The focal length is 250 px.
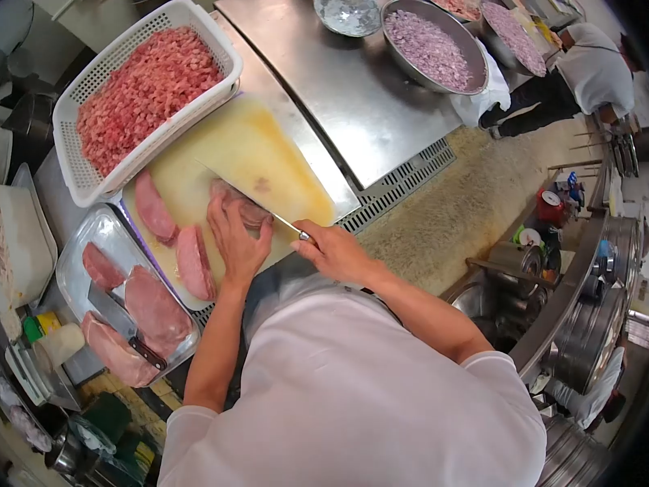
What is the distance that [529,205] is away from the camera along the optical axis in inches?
65.25

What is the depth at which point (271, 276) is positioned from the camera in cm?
60.5

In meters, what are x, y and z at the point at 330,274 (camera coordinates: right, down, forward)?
(0.010, 0.047, 0.380)

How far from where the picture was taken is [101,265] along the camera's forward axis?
42.0 centimetres

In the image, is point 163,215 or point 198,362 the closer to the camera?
point 198,362

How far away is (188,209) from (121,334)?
0.399 m

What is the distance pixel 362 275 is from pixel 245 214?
0.775 feet

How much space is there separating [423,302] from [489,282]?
4.318 feet

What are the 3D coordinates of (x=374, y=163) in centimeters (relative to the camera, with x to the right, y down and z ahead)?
(11.4, -17.7, 52.9)

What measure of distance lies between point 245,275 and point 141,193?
29.0 cm

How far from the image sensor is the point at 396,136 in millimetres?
526

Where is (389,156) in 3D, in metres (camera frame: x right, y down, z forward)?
(0.151, -0.195, 0.531)

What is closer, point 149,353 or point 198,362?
point 198,362

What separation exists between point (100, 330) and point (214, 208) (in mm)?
512

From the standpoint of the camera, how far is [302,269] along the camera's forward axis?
562 mm

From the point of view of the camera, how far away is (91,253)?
16.22 inches

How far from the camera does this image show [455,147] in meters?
1.484

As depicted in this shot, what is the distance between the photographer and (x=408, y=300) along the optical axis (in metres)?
0.354

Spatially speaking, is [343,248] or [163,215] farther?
[163,215]

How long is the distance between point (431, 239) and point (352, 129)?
1.173 m

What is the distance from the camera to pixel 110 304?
0.460 meters
